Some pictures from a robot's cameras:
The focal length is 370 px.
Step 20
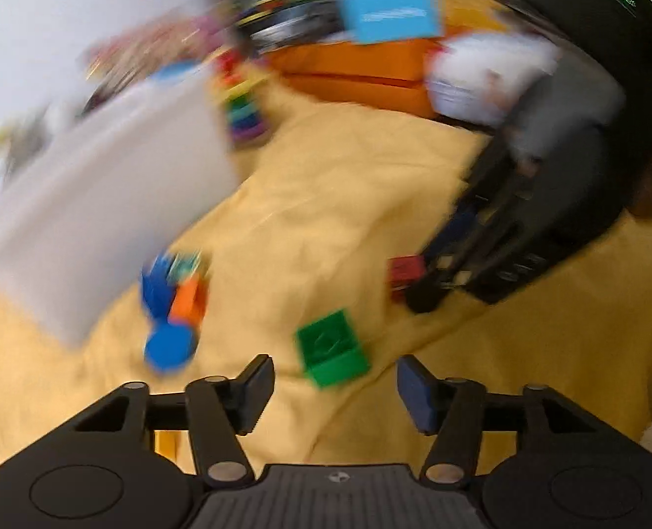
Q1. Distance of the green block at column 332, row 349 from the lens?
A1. 172 mm

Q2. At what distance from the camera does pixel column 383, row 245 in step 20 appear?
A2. 243 mm

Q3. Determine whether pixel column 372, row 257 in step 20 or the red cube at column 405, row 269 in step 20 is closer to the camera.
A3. the red cube at column 405, row 269 in step 20

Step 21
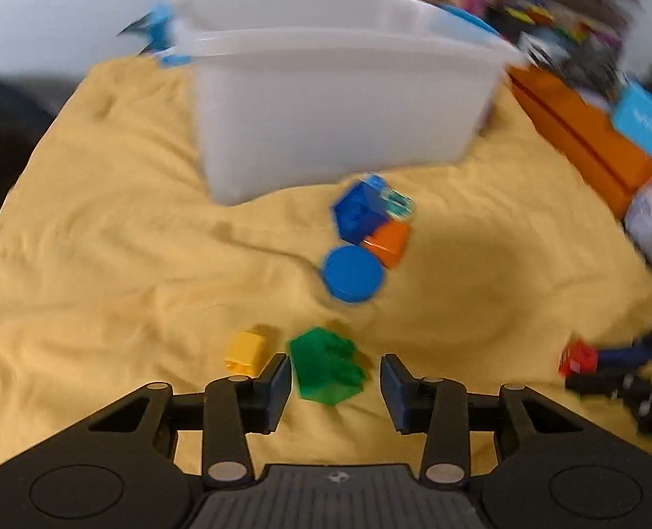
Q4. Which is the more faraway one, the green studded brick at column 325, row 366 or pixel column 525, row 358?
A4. pixel column 525, row 358

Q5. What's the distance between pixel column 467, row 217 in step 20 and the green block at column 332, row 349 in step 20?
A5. 96 mm

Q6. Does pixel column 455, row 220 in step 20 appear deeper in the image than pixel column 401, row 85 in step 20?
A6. no

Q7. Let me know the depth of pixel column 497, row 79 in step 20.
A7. 294 mm

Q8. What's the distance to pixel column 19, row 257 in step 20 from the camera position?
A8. 185 mm

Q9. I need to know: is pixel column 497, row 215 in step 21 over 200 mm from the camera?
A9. yes

